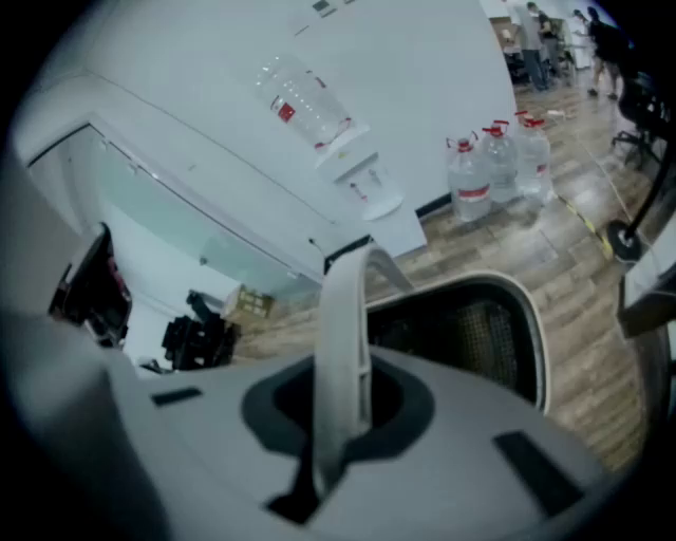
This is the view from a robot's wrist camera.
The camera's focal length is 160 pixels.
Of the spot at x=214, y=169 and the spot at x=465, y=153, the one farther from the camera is the spot at x=214, y=169.
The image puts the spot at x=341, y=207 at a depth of 1079 millimeters.
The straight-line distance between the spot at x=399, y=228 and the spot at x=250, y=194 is 1013 millimeters.
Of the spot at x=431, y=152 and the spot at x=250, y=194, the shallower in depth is the spot at x=431, y=152.
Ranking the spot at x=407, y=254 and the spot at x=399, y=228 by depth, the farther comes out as the spot at x=407, y=254.
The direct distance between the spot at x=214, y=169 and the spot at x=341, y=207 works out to 909 millimeters.
